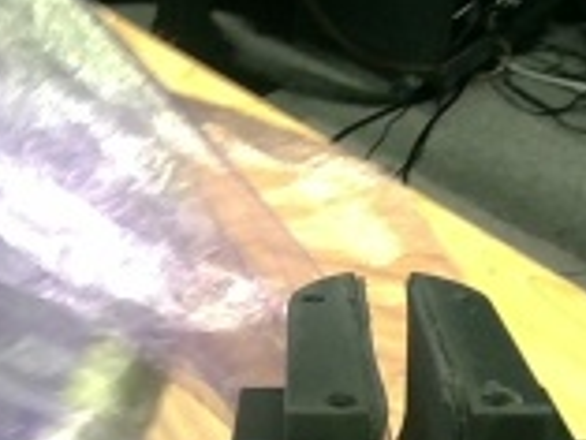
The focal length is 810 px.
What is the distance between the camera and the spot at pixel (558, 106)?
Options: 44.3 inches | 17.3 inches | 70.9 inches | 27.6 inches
70.9 inches
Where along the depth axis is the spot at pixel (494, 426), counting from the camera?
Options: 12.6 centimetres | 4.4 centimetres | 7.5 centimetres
7.5 centimetres
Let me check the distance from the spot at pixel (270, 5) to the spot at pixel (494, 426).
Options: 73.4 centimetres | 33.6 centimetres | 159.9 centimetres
159.9 centimetres
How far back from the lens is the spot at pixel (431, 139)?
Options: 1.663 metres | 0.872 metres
1.663 metres
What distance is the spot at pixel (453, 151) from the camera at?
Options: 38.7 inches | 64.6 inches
64.6 inches
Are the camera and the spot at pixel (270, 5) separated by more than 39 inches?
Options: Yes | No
Yes
